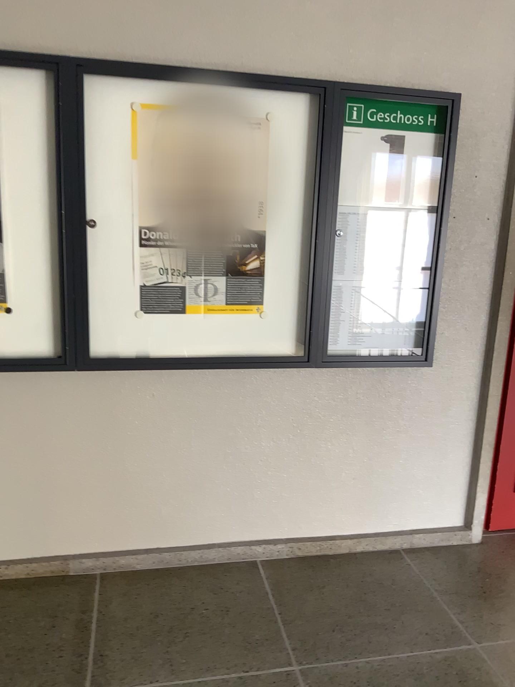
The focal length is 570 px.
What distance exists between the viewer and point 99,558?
2.42m

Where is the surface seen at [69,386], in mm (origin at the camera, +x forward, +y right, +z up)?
(2275, -750, -178)

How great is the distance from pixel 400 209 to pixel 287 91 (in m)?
0.66

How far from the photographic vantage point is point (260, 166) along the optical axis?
2.24 meters

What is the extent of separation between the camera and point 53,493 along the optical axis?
2.34 metres

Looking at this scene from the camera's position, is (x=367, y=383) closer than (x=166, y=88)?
No

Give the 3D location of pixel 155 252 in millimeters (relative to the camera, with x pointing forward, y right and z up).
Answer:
(2221, -399, 345)

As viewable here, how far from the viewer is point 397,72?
7.47ft

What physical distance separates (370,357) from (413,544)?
37.1 inches

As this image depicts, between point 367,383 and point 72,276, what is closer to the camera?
point 72,276

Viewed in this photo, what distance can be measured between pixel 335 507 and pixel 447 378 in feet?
2.57

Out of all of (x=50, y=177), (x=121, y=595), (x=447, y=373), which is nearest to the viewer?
(x=50, y=177)

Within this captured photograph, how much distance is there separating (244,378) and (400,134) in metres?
1.18

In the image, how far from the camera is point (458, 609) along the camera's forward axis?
226 centimetres

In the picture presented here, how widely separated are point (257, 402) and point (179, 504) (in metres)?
0.55

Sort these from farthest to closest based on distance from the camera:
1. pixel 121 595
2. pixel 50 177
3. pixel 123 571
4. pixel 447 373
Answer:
1. pixel 447 373
2. pixel 123 571
3. pixel 121 595
4. pixel 50 177

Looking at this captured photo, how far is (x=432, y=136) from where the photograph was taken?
92.7 inches

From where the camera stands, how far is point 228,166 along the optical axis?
2215 millimetres

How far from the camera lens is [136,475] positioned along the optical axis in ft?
7.87

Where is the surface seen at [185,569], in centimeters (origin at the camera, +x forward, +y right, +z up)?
(245, -31, -97)

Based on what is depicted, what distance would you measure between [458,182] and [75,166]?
154 centimetres

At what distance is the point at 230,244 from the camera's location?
89.5 inches

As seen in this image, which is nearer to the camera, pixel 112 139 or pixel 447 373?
pixel 112 139
